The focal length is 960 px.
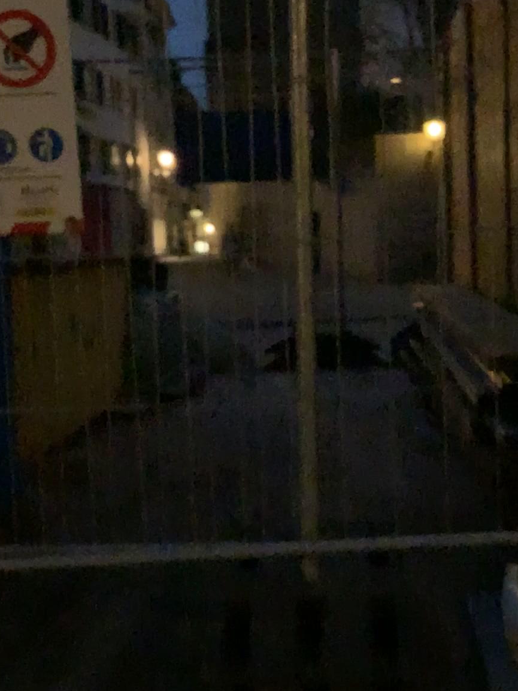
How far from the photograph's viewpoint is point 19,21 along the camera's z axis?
1807mm

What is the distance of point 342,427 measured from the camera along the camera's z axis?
416 cm

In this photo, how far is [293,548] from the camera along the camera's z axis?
191 centimetres

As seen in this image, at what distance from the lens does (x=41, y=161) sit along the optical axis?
72.9 inches

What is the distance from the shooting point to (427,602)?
7.59 feet

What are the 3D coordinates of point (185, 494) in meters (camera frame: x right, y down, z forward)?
(-0.26, 0.52, 3.39)

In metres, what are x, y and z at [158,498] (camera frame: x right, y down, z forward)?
(-0.35, 0.53, 3.37)

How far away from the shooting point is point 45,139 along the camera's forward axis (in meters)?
1.84

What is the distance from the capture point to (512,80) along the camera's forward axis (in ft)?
13.3

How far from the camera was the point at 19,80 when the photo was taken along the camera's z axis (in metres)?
1.82

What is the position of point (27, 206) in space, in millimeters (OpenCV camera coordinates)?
(-445, -268, 1870)

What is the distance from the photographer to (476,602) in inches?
84.1
